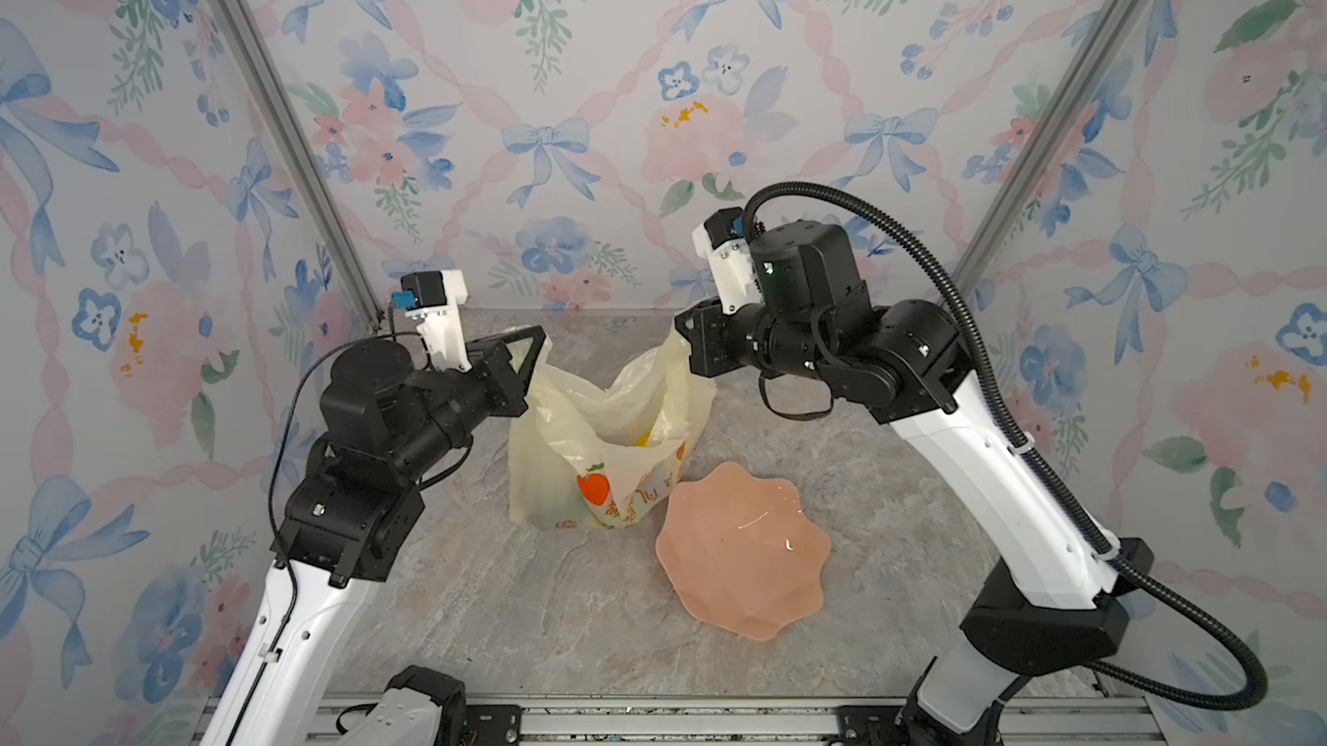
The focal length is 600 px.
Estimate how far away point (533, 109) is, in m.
0.96
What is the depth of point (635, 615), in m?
0.86
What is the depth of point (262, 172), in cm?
91.5
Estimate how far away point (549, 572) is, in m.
0.90
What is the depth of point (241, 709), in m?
0.38
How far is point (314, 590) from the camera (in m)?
0.41
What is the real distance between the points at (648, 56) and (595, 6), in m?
0.10
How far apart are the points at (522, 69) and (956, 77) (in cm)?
66.8
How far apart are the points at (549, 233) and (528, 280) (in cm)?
13.1
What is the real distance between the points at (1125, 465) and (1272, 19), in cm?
54.1
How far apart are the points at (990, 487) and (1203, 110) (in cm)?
66.6
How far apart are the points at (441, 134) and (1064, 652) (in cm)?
103.0
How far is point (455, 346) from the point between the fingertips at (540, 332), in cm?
10.9
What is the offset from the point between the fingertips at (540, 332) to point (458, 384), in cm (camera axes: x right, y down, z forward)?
-5.9, 5.3, -9.0
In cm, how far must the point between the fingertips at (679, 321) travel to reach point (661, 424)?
16.3
